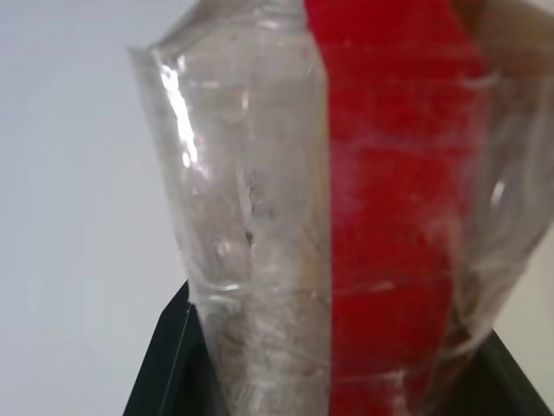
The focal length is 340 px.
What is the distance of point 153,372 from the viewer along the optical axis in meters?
0.061

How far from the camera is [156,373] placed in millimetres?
61

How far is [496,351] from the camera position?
0.066 meters

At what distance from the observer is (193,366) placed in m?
0.066

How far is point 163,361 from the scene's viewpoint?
2.46 inches
